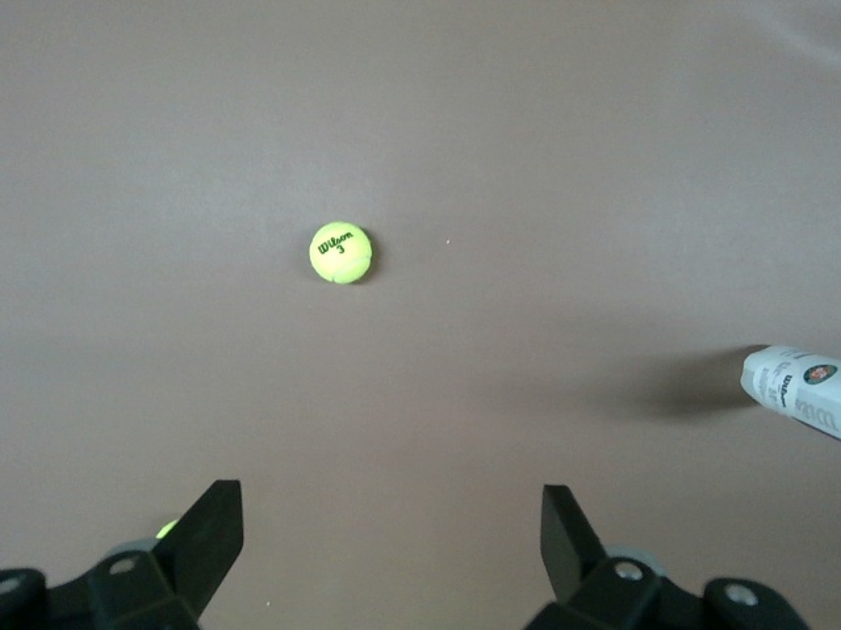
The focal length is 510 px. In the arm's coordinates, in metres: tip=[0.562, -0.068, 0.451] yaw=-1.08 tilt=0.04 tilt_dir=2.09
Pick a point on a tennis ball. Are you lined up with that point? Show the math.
Tennis ball: pixel (339, 248)
Where the gripper would land: (433, 338)
Gap right in the image ≈ -0.098 m
Gap up in the image ≈ 0.106 m
Image right, in the arm's axes = (cos(yaw), sin(yaw)) = (cos(-1.08), sin(-1.08)) = (0.471, -0.882)
Image up, in the arm's axes = (-sin(yaw), cos(yaw)) = (0.882, 0.471)
Move = gap right · image right + gap up · image up = -0.098 · (0.471, -0.882) + 0.106 · (0.882, 0.471) = (0.047, 0.136) m
Goal = tip + move = (0.562, -0.068) + (0.047, 0.136) = (0.609, 0.068) m
Length of the move = √(0.047² + 0.136²) = 0.144 m
Lined up (within 0.02 m)? 0.144 ≥ 0.02, so no
